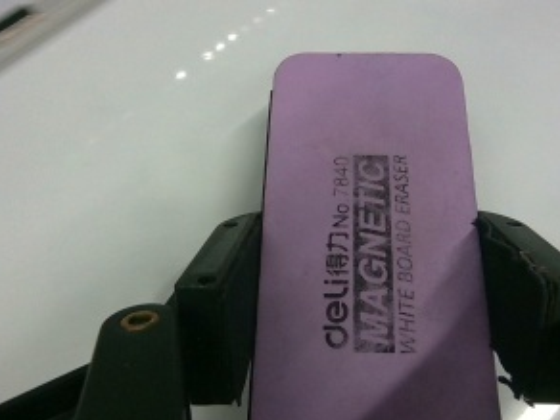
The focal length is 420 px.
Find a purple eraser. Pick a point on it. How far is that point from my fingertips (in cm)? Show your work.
Where the fingertips would meet: pixel (363, 258), depth ≈ 11.4 cm
Purple eraser: pixel (374, 388), depth ≈ 7.7 cm
Forward = object depth − fingertip depth = 7.7 − 11.4 = -3.7 cm
Right of the fingertips ≈ -0.1 cm
Down from the fingertips ≈ 2.2 cm
Straight-line distance = √(forward² + right² + down²) = √((-3.7)² + (-0.1)² + 2.2²) = 4.3 cm
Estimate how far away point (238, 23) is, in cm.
15.3
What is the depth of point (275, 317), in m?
0.081
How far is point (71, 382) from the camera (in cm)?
6.2
